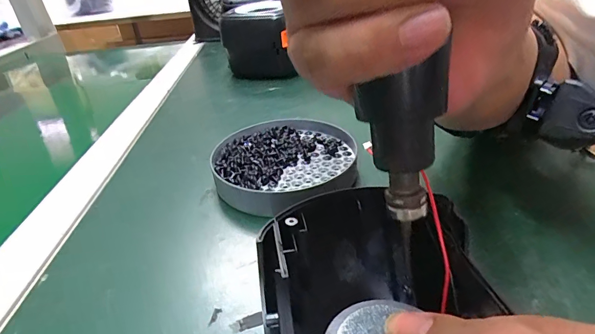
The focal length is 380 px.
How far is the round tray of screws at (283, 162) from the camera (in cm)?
30.1
